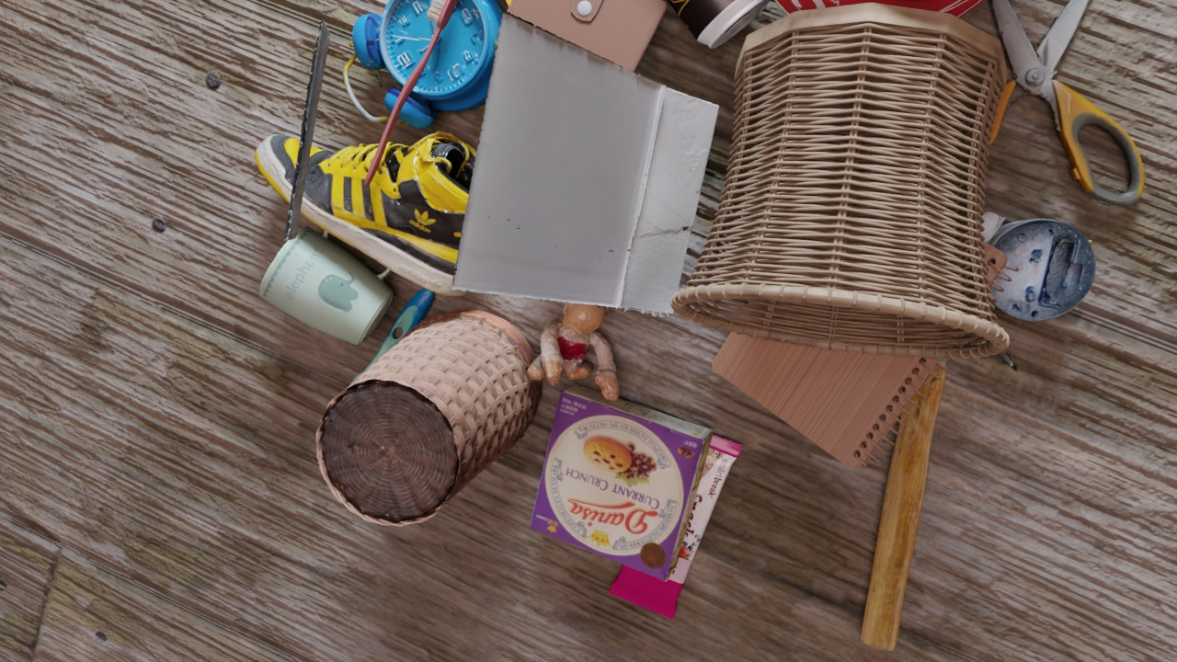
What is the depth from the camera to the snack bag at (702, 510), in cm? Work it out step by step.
Opposite edges: (715, 434), (645, 609)
True span parallel to the image plane: about 18.3 cm
Apparent span = sqrt((715 - 645)^2 + (609 - 434)^2) = 188 px
Focal length: about 840 px
Depth = focal length * true span / apparent span = 840 * 18.3 / 188 = 81.8 cm
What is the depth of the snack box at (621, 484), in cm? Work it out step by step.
Opposite edges: (639, 406), (599, 554)
True span parallel to the image plane: about 14.6 cm
Apparent span = sqrt((639 - 599)^2 + (554 - 406)^2) = 153 px
Depth = focal length * true span / apparent span = 840 * 14.6 / 153 = 80.2 cm
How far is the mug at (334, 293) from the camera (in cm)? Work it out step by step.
Opposite edges: (274, 257), (380, 320)
True span parallel to the image plane: about 11.9 cm
Apparent span = sqrt((380 - 274)^2 + (320 - 257)^2) = 123 px
Depth = focal length * true span / apparent span = 840 * 11.9 / 123 = 81.3 cm
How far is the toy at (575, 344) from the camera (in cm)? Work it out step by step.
Opposite edges: (604, 307), (604, 397)
True span parallel to the image plane: about 8.4 cm
Apparent span = 397 - 307 = 90 px
Depth = focal length * true span / apparent span = 840 * 8.4 / 90 = 78.4 cm
